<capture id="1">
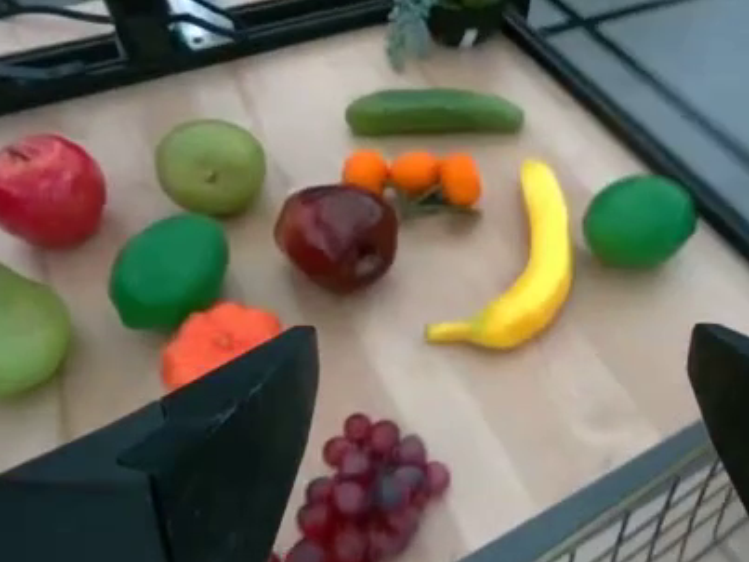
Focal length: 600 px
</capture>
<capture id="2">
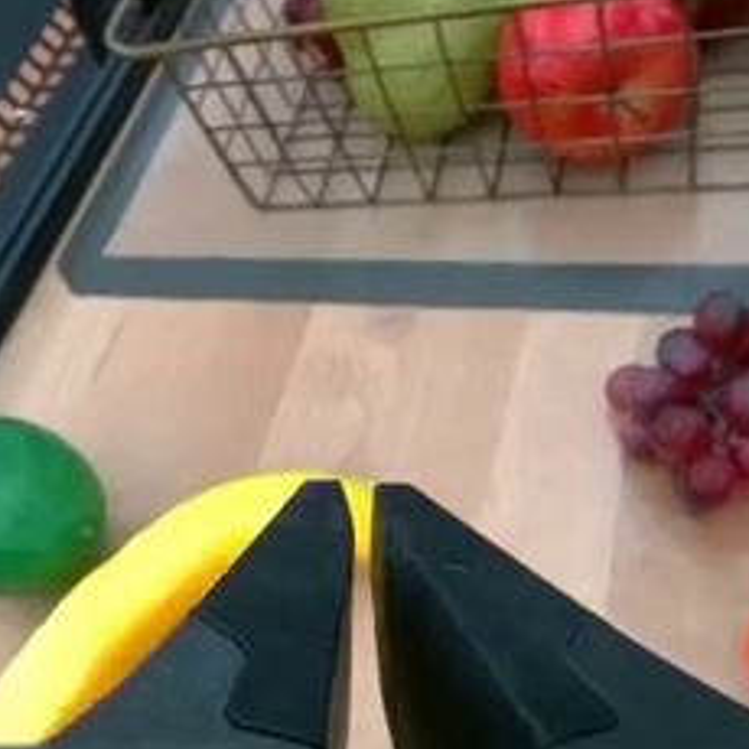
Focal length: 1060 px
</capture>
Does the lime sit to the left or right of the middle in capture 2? left
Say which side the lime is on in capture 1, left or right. right
